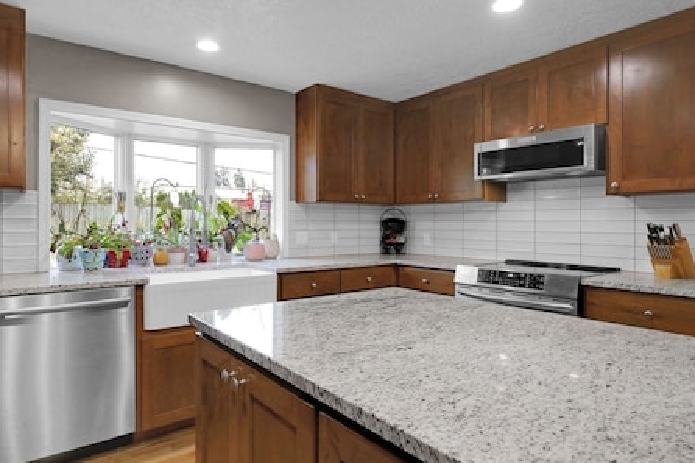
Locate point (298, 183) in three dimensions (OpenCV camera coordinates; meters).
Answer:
(-0.43, -0.41, 3.71)

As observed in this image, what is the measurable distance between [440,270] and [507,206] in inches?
32.2

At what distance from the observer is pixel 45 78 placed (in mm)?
2475

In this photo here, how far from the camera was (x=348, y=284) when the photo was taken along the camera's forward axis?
329cm

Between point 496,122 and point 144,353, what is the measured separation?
2.79m

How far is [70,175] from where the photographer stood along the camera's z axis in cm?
281

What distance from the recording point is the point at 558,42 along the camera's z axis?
2813 millimetres

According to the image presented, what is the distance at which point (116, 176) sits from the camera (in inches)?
120

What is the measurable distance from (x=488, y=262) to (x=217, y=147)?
7.64ft

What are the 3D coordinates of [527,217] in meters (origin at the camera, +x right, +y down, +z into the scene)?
(1.35, -0.11, 3.46)

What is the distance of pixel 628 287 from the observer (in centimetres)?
234

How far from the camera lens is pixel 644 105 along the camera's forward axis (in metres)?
2.57

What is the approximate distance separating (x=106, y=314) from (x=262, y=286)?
36.3 inches

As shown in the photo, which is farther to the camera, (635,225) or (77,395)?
(635,225)

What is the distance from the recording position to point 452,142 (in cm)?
360

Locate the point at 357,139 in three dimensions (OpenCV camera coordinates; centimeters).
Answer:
(8, -79, 380)

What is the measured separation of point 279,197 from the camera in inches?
146

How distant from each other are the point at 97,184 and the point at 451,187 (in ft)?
8.69

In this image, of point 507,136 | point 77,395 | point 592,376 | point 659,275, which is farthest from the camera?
point 507,136

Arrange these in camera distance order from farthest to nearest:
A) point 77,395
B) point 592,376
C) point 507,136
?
point 507,136, point 77,395, point 592,376

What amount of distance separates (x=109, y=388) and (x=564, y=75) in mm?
3261

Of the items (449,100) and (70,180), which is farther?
(449,100)

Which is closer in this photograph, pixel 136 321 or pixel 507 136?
pixel 136 321
